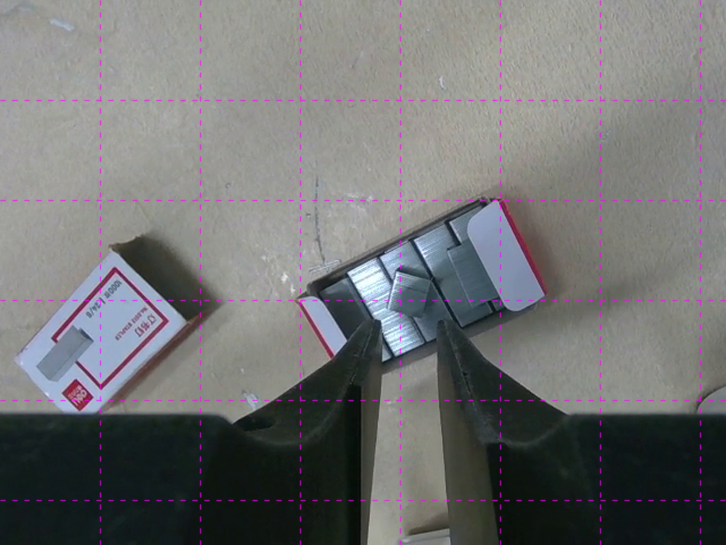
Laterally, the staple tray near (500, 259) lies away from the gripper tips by 3cm to the right.
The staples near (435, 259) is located 3cm from the end effector's fingertips.
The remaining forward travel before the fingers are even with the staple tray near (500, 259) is 2cm.
